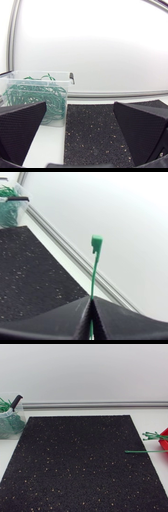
Operator: Figure out the depth difference between the point at column 85, row 204 and the closer point at column 165, row 241
I need it in millimeters. Tell me briefly.
Robot: Around 184 mm deeper.
Operator: closer one? the point at column 71, row 259 / the point at column 149, row 300
Answer in a sentence.
Robot: The nearer one is the point at column 149, row 300.
Operator: What's the depth to the point at column 122, row 315? I need it in millimeters. Answer in a sentence.
Robot: It's about 64 mm away.
Operator: How far are the point at column 85, row 204 and the point at column 122, row 315 from each other? I need it in millimeters. Tell me briefly.
Robot: approx 683 mm
Operator: Can you measure the point at column 157, row 252 to the point at column 149, row 300? I need it in millimeters. Answer in a sentence.
Robot: I'd say 201 mm.
